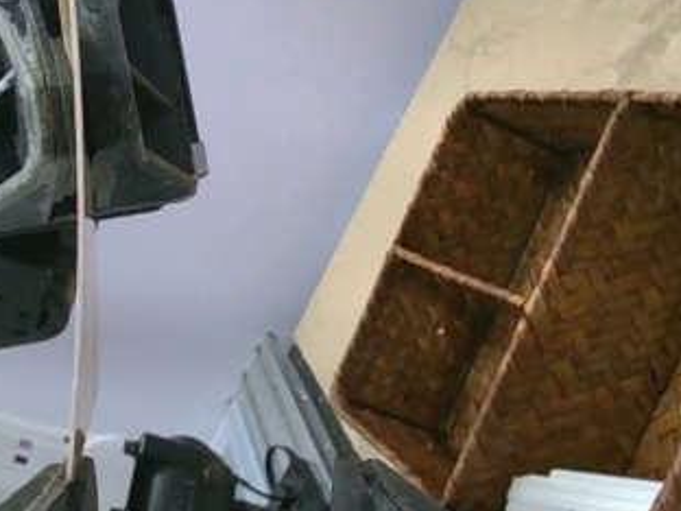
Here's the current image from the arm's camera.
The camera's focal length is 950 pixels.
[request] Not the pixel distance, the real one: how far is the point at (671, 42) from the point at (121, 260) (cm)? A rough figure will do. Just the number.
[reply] 51
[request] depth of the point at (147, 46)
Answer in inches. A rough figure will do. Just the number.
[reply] 10
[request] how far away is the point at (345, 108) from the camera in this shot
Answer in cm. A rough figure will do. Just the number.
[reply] 84
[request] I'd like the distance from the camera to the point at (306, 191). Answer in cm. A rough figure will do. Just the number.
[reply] 86
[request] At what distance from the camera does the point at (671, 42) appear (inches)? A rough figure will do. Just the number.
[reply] 21
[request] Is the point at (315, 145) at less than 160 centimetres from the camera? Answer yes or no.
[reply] Yes
